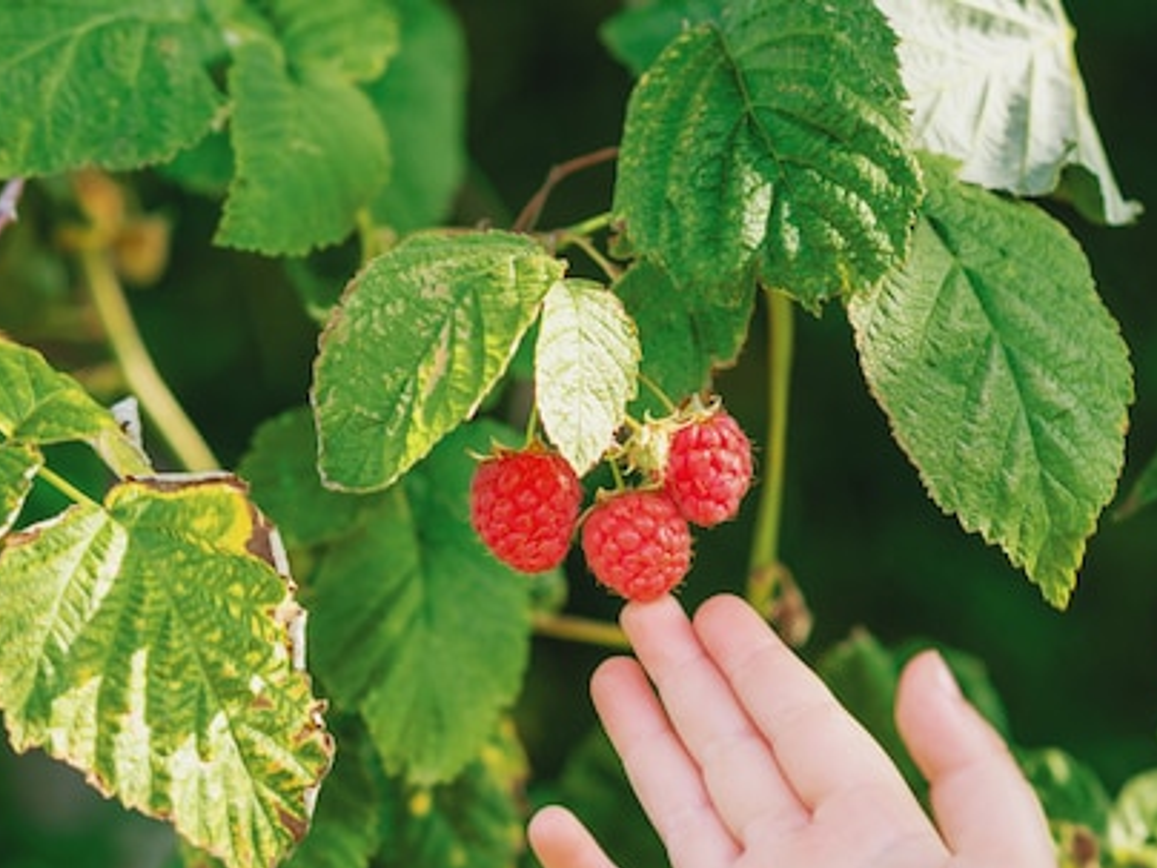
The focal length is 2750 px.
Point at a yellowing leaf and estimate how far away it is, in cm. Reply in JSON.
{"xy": [164, 663], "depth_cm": 39.6}
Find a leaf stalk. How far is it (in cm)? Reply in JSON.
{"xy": [774, 436], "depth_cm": 47.6}
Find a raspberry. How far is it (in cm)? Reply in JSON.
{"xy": [525, 508], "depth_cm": 41.3}
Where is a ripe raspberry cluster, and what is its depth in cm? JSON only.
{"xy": [620, 514], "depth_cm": 41.8}
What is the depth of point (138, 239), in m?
0.631
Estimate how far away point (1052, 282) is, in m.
0.414
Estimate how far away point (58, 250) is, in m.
0.564
